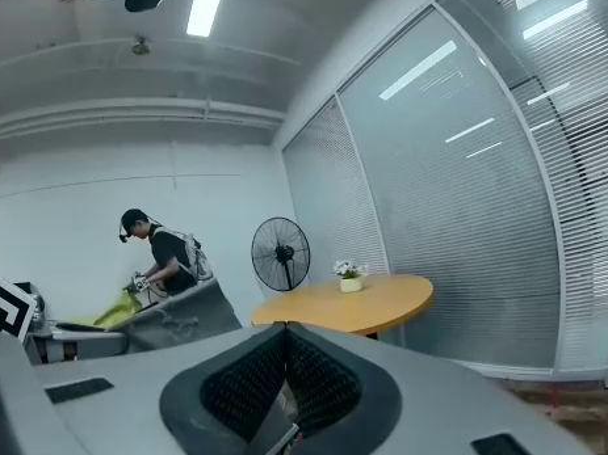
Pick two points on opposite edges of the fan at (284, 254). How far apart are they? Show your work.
Actual size ≈ 60.6 cm
Edge pixels: (252, 254), (309, 254)
Apparent size = 309 - 252 = 57 px
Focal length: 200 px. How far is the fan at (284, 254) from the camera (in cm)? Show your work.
Depth = focal length * actual size / apparent size = 200 * 60.6 / 57 = 212.6 cm
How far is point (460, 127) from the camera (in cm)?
83.6
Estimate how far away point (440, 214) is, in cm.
102.1
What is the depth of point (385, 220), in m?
1.372
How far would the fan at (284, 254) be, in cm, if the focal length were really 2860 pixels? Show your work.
Depth = focal length * actual size / apparent size = 2860 * 60.6 / 57 = 3040.6 cm
